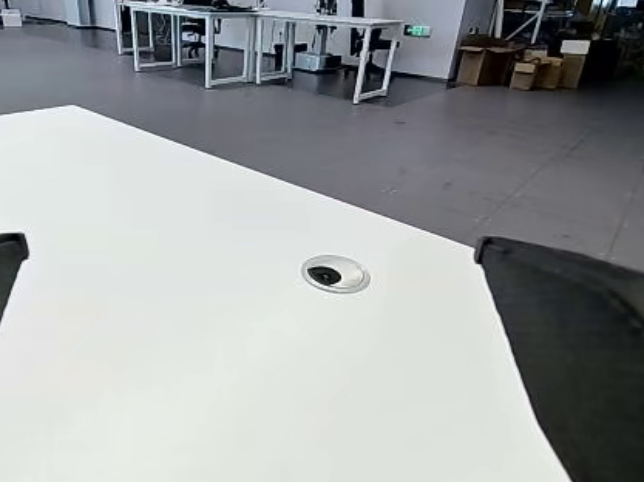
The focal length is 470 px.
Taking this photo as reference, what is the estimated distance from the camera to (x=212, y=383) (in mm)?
291

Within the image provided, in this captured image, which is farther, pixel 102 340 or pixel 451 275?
pixel 451 275

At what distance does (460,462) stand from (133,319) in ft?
0.752

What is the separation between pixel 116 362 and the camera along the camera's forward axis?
0.295 meters

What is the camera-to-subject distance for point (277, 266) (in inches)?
16.61

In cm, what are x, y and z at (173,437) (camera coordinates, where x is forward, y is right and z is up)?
(25.3, -8.1, -10.8)

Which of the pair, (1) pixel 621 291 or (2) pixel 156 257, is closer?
(1) pixel 621 291

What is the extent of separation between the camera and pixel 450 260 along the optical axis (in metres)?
0.466

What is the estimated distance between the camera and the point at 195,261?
414 millimetres

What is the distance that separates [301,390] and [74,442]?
13.3 cm

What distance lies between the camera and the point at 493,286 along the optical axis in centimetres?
10.1

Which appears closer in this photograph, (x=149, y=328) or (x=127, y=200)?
(x=149, y=328)

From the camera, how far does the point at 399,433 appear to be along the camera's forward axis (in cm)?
28.0

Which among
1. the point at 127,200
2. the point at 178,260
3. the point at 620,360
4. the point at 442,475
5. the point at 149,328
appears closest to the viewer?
the point at 620,360

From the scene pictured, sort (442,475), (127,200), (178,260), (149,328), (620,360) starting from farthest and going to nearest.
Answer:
1. (127,200)
2. (178,260)
3. (149,328)
4. (442,475)
5. (620,360)

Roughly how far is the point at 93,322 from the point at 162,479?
0.143m

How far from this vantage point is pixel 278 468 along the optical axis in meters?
0.248

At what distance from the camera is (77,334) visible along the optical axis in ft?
1.029

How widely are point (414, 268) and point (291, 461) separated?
0.237m

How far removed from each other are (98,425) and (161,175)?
1.311 feet

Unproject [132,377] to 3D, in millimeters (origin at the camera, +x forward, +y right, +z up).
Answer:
(286, -120, -86)

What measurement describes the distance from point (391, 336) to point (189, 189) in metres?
0.327

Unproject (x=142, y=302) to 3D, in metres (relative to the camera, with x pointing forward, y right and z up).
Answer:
(0.355, -0.141, -0.048)
